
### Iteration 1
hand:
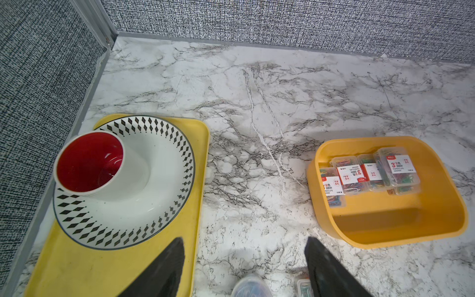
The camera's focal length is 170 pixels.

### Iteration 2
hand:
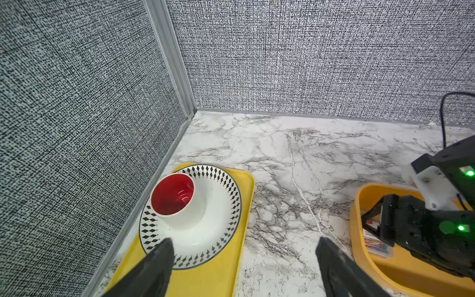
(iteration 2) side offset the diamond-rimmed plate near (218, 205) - Left by 2.0 in.
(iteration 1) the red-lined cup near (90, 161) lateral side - Left.
